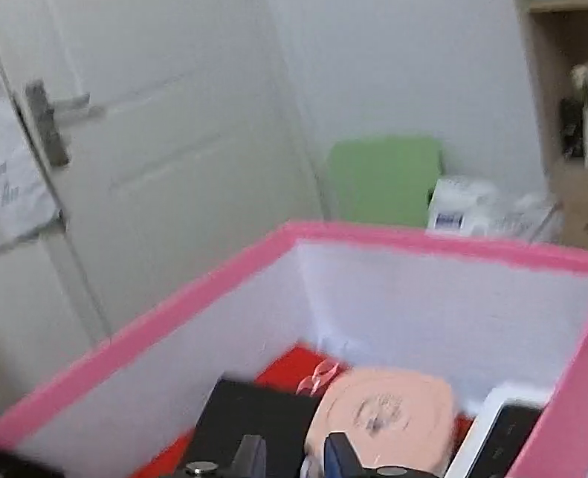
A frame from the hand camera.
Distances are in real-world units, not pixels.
straight-line distance the spot at pixel (572, 385) to the spot at pixel (70, 295) = 1.2 meters
straight-line distance the spot at pixel (302, 297) to the spot at pixel (189, 87) = 1.2 meters
straight-line distance the spot at pixel (140, 298) to the spot at pixel (100, 53) = 0.6 meters
depth reading for the spot at pixel (167, 209) = 1.4 meters
the spot at pixel (70, 295) depth estimate = 1.2 meters
more distant: the spot at pixel (572, 385) or the spot at pixel (100, 53) = the spot at pixel (100, 53)
sensor-to-spot at pixel (189, 87) distance = 1.4 meters
